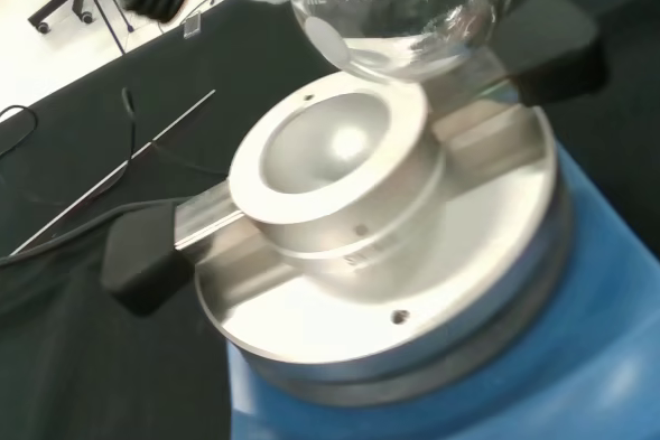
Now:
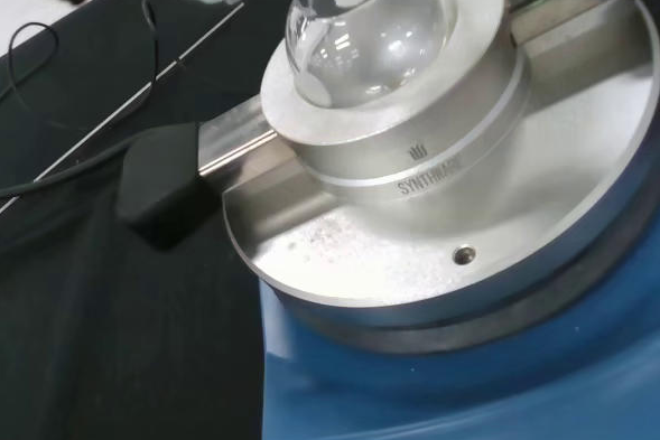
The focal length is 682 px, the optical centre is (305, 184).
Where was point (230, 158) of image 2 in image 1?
[202, 234]
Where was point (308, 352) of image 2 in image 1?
[271, 407]
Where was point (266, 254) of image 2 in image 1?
[233, 318]
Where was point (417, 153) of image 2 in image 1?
[360, 231]
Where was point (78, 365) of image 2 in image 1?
[53, 432]
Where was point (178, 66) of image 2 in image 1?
[152, 147]
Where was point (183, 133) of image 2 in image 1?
[161, 212]
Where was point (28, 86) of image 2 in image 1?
[6, 163]
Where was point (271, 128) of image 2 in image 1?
[239, 208]
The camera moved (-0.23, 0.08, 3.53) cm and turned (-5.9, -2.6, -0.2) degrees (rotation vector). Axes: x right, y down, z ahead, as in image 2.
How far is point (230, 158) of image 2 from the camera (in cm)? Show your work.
Match in image 1: (202, 234)
Lens distortion: small
With the camera's turn undone = (202, 234) rotated by (5.9, 2.6, 0.2) degrees = (234, 163)
Parallax in y = 163 − 158 = 5 px, too small to triangulate
Estimated depth ≈ 21.1 cm
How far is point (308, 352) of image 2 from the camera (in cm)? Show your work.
Match in image 1: (271, 407)
Lens distortion: small
With the camera's turn undone = (271, 407) rotated by (5.9, 2.6, 0.2) degrees = (302, 331)
Parallax in y = 331 − 352 = -21 px
Pixels from centre = 331 − 184 = 147 px
Depth = (focal length × move down − pixels from centre × move ahead) ÷ parallax = (682 × 0.08 − 147 × 3.53) ÷ (-21) = (54.56 − 518.91) ÷ (-21) = -464.35 ÷ (-21) = 22.1 cm
